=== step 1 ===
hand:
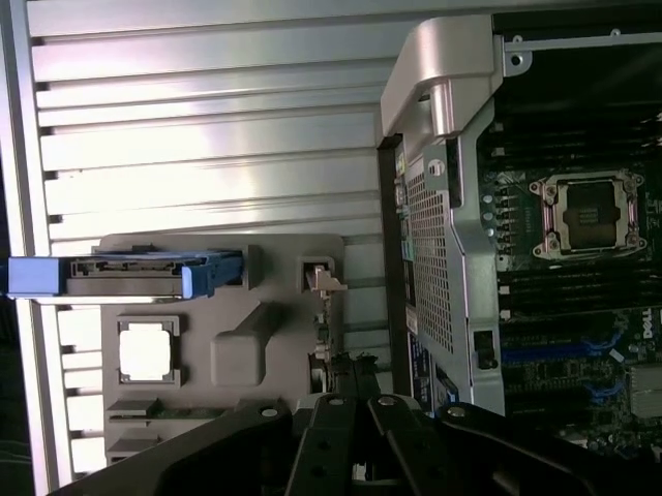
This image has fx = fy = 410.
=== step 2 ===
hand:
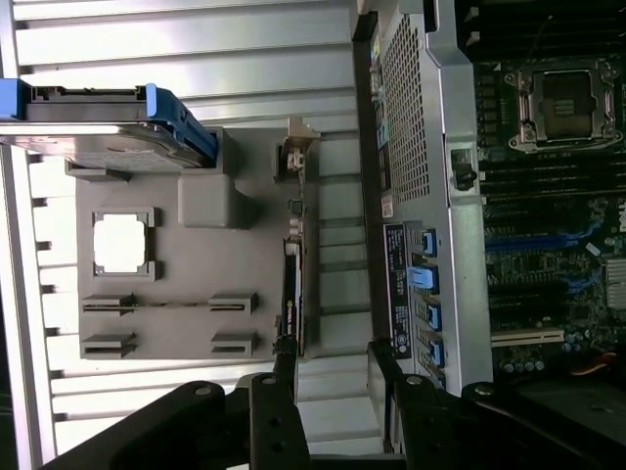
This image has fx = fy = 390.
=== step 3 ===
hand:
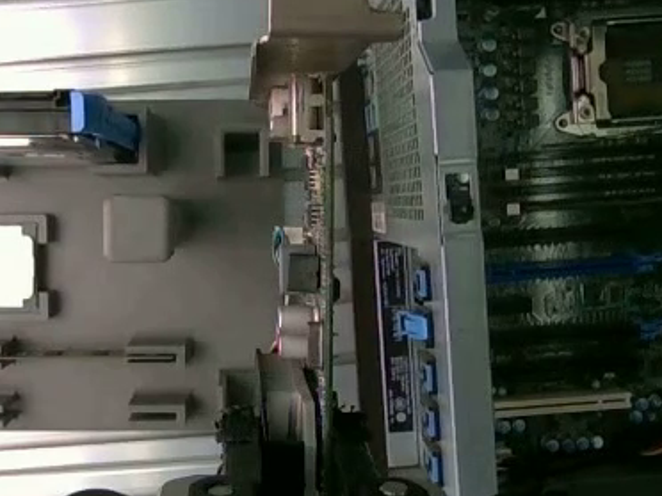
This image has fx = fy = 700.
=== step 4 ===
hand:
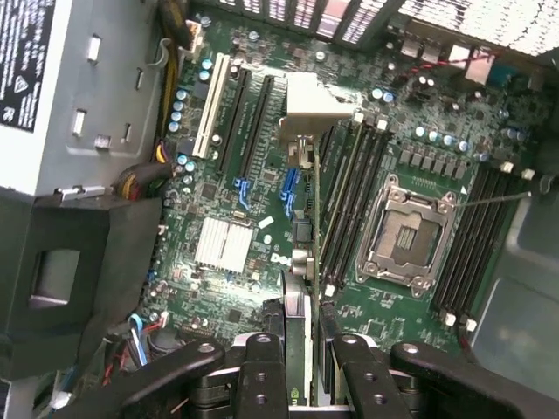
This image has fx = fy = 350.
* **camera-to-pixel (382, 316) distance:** 0.324 metres.
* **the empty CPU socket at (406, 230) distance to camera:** 0.311 metres.
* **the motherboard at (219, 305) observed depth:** 0.318 metres.
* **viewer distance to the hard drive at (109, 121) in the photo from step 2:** 0.196 metres.
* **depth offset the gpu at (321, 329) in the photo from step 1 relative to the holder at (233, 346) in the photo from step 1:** 0.073 metres.
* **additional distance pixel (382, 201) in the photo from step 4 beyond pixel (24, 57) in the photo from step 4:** 0.155 metres.
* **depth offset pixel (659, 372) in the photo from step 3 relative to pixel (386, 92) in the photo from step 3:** 0.095 metres.
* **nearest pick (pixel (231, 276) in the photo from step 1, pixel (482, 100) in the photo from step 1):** Pixel (482, 100) in the photo from step 1.
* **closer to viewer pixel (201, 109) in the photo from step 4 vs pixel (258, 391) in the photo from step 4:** Pixel (258, 391) in the photo from step 4.
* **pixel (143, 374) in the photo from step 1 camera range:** 0.351 metres.
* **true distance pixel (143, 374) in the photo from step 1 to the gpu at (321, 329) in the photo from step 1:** 0.172 metres.
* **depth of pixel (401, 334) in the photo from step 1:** 0.358 metres.
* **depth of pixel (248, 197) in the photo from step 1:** 0.370 metres.
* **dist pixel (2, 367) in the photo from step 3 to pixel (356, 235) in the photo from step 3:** 0.229 metres.
